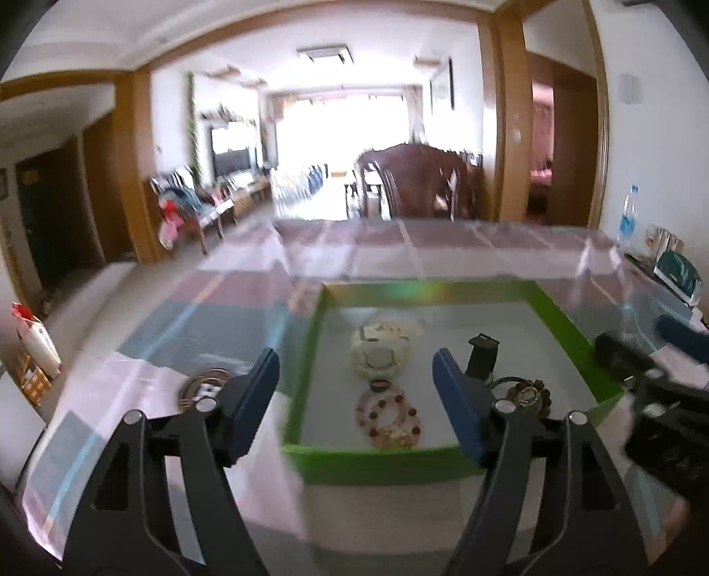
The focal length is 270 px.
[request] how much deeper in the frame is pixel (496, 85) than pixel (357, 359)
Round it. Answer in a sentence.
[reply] Pixel (496, 85) is farther by 134 cm.
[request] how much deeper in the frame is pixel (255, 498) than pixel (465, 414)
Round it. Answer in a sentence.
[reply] Pixel (255, 498) is farther by 8 cm.
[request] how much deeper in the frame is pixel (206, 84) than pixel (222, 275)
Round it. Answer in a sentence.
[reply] Pixel (206, 84) is farther by 239 cm.
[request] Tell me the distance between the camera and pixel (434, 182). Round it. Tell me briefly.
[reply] Roughly 100 cm.
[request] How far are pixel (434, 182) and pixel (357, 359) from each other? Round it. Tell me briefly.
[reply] Looks like 92 cm.
